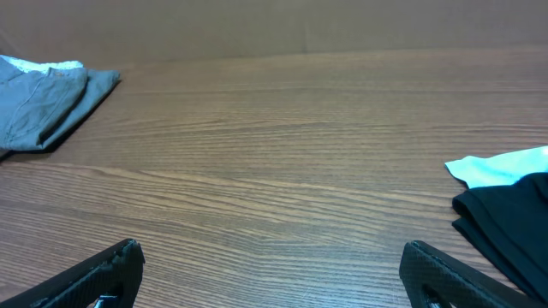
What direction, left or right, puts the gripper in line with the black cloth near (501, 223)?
For alignment with the black cloth, the direction of travel is right.
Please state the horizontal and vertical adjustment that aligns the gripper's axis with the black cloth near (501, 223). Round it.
The sideways and vertical offset from the gripper's axis to the black cloth near (501, 223) is 20 centimeters to the right and 9 centimeters down.
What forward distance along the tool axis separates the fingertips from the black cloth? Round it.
The approach-axis offset between the TCP and the black cloth is 12 centimeters.
